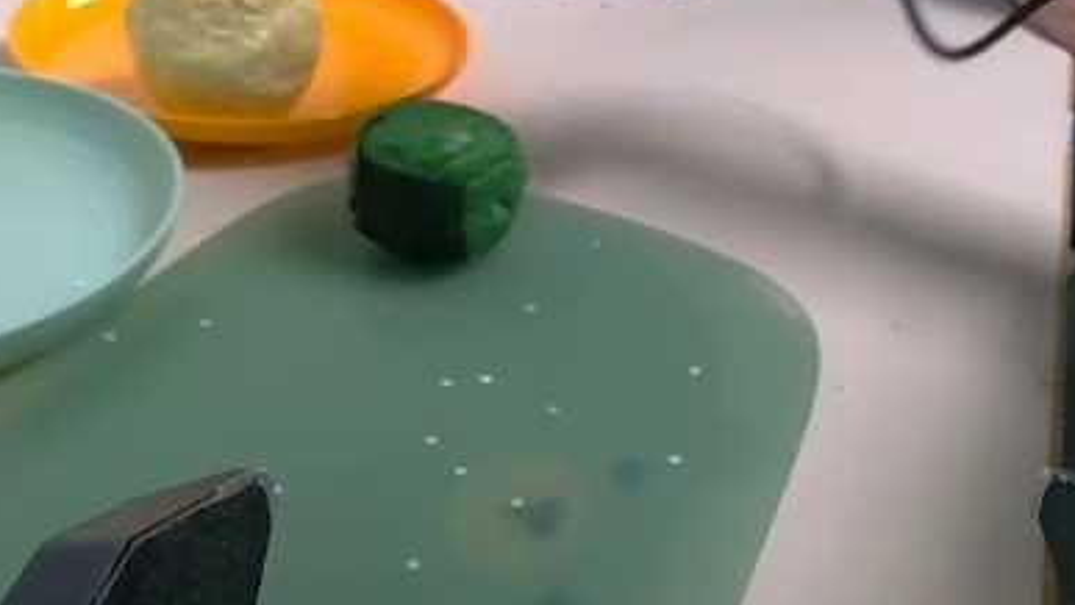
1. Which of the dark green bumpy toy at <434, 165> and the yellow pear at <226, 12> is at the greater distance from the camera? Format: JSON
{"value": "yellow pear"}
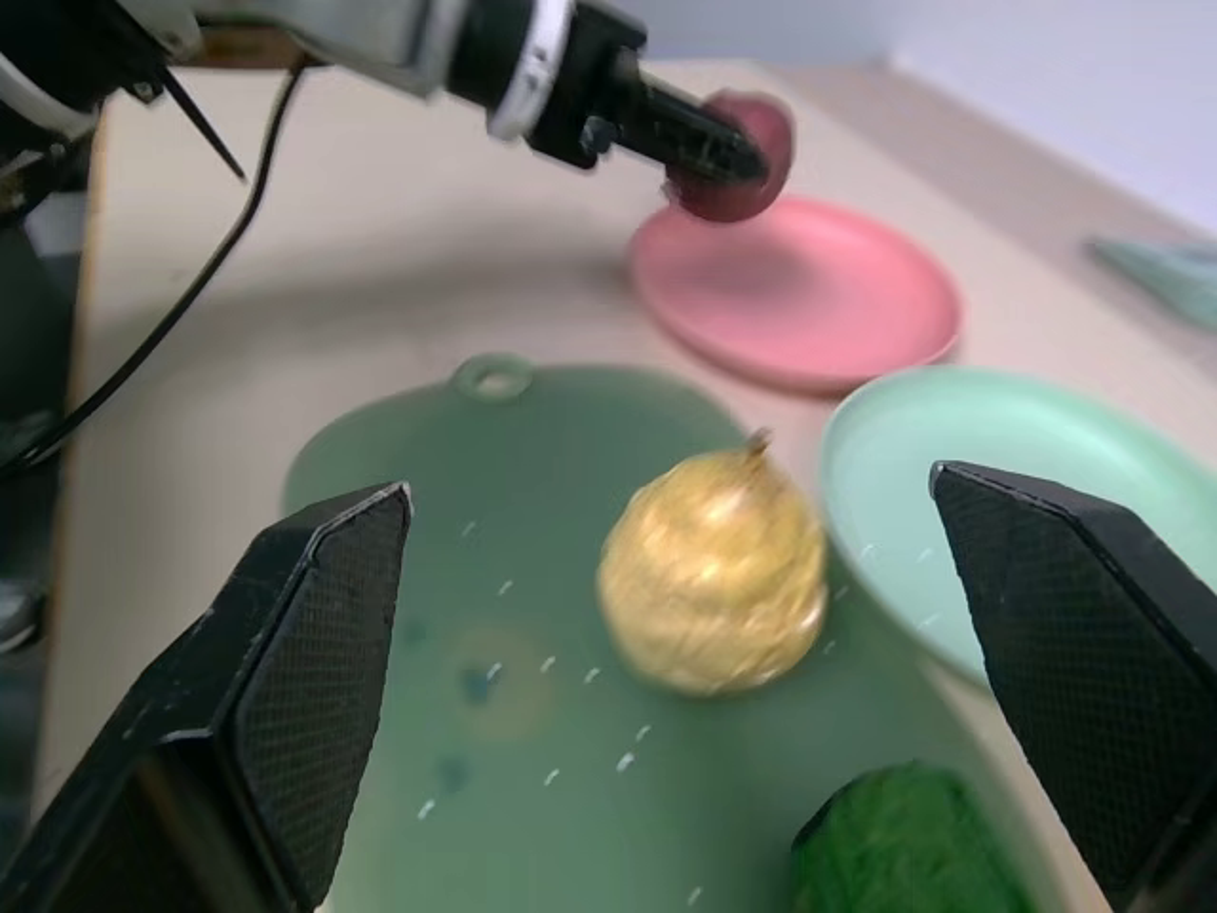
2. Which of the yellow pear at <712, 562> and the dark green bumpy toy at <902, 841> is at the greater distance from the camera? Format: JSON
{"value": "yellow pear"}
